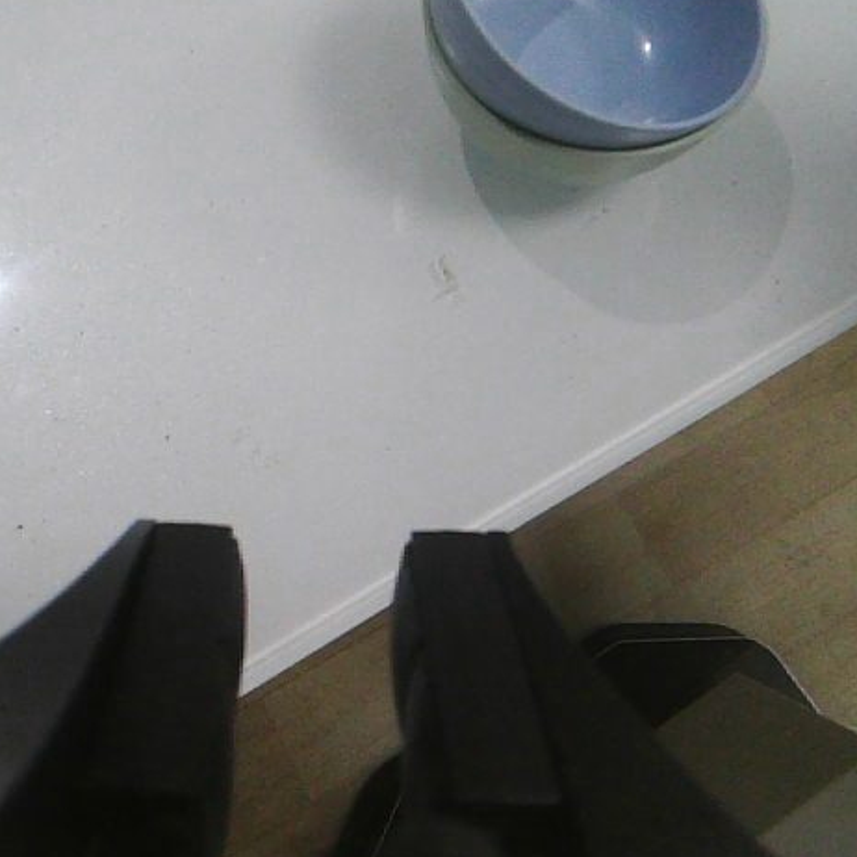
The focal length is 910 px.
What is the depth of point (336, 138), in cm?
40.1
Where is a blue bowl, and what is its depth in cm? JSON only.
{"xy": [587, 60], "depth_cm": 40.5}
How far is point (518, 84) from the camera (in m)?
0.322
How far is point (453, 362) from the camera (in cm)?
36.7
